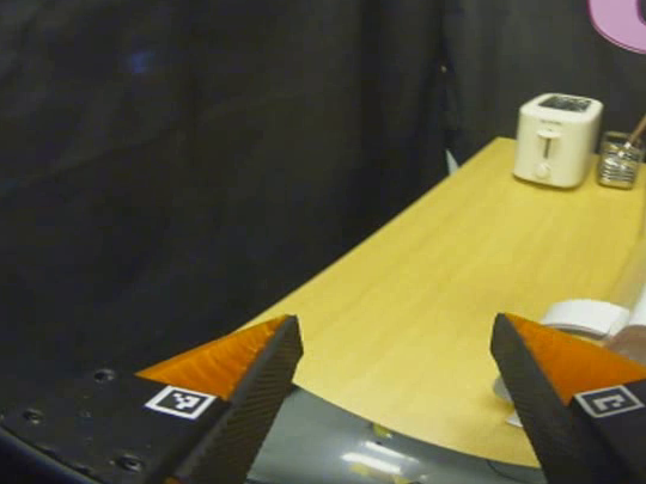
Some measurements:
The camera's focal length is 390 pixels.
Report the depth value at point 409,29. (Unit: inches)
about 25.7 in

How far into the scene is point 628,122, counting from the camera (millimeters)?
about 548 mm

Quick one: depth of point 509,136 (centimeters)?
about 73.8 cm

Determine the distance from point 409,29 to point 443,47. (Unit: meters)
about 0.110 m

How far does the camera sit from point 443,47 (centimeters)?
about 71.2 cm

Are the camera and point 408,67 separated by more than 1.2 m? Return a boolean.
false

